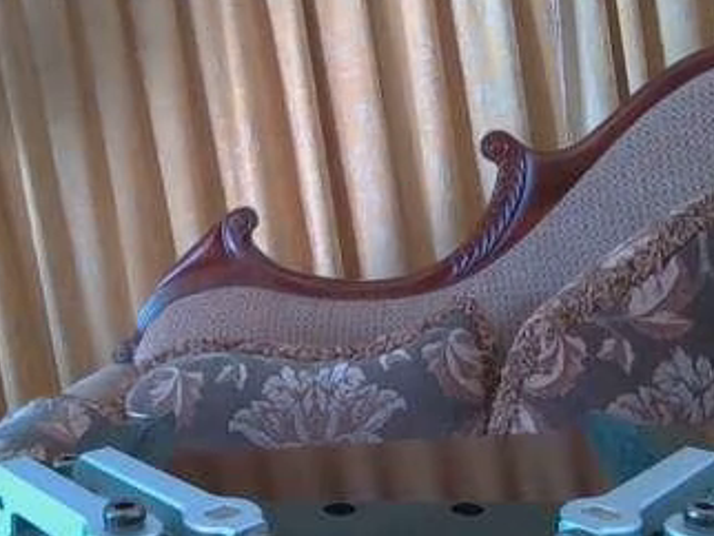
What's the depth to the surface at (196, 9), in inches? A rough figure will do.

92 in

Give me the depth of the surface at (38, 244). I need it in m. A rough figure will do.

2.54 m

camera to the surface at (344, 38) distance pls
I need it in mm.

2226 mm

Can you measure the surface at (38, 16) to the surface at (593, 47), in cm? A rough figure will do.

153 cm

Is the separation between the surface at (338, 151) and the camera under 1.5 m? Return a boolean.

false

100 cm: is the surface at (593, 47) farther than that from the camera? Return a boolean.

true

